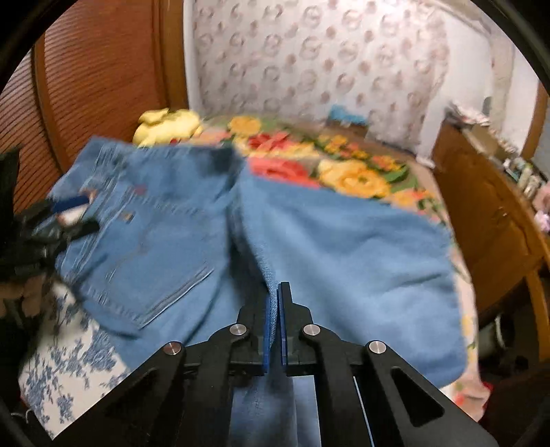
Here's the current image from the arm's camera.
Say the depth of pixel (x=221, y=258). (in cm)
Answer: That's 18.3 centimeters.
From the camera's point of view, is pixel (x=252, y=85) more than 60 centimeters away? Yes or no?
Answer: yes
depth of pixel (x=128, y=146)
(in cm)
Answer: I'd estimate 22.9 centimeters.
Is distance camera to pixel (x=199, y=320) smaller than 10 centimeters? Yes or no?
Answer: no
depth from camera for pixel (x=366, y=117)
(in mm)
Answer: Approximately 1461 millimeters.
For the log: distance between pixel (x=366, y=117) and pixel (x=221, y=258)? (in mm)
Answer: Straight line: 1814 millimeters.
